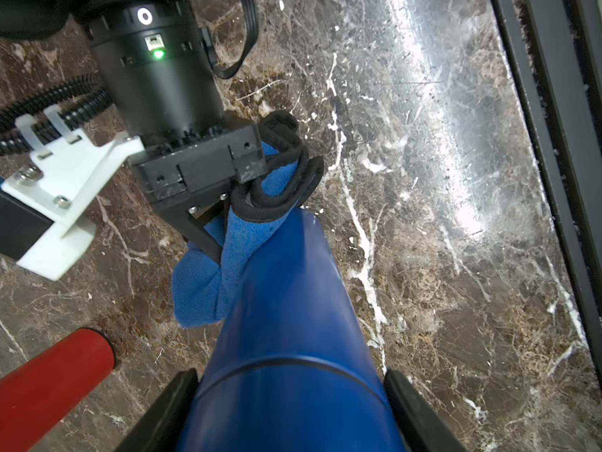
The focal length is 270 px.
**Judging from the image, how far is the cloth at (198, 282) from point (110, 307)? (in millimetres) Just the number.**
182

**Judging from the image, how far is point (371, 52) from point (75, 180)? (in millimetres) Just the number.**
231

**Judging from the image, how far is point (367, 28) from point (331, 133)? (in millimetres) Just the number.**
81

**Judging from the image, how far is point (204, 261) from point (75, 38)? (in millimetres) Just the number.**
245

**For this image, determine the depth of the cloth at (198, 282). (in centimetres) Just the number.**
20.3

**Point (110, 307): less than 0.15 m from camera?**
No.

